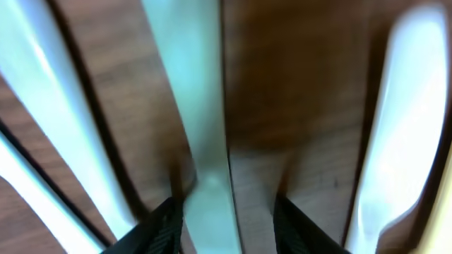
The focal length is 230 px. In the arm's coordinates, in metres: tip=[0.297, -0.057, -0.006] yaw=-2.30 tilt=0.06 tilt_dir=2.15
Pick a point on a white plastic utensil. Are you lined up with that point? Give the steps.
White plastic utensil: at (408, 119)
Where the gripper would land: (223, 208)
Offset right in the image ≈ 0.060 m
Offset up in the image ≈ 0.043 m
Image right, in the arm's axes = (cos(yaw), sin(yaw)) = (cos(-2.30), sin(-2.30)) = (-0.666, -0.746)
Image up, in the arm's axes = (-sin(yaw), cos(yaw)) = (0.746, -0.666)
Move = offset right * image right + offset up * image up = 0.060 * (-0.666, -0.746) + 0.043 * (0.746, -0.666) = (-0.008, -0.073) m
Goal = tip + move = (0.297, -0.057) + (-0.008, -0.073) = (0.289, -0.130) m
Distance to move = sqrt((-0.008)^2 + (-0.073)^2) = 0.073 m
Lined up (within 0.02 m)? 0.073 >= 0.02, so no
